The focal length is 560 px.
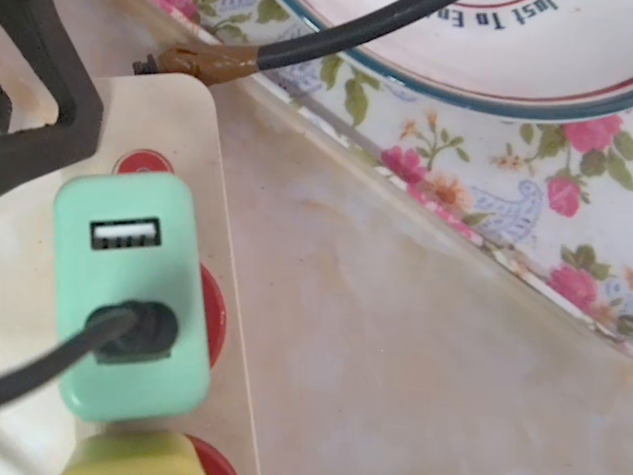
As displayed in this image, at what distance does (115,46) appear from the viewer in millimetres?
189

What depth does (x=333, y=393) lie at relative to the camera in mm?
186

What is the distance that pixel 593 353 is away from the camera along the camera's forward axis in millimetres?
222

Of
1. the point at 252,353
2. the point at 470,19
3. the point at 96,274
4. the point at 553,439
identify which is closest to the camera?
the point at 96,274

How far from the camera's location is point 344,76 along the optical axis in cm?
21.4

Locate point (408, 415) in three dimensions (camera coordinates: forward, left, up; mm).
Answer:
(193, -25, -52)

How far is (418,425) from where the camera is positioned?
19.4 centimetres

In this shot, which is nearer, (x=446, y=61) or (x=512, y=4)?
(x=446, y=61)

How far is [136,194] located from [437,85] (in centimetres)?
12.7

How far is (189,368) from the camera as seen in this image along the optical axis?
0.094 meters

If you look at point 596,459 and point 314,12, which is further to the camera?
point 596,459

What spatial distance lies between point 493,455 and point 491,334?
0.115ft

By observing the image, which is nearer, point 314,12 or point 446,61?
point 314,12

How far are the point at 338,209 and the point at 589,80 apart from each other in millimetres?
91

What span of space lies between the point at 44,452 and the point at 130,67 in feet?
0.401

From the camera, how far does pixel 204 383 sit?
0.095m

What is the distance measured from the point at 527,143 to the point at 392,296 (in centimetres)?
7.5

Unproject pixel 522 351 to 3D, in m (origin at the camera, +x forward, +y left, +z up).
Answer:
(0.213, -0.062, -0.035)

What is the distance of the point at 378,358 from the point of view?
195mm

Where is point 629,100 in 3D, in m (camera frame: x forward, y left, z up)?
(0.214, -0.093, 0.041)

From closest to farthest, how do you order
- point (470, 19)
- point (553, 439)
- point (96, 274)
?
point (96, 274), point (553, 439), point (470, 19)

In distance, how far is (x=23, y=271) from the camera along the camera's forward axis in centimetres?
15.9

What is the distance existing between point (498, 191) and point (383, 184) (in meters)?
0.040
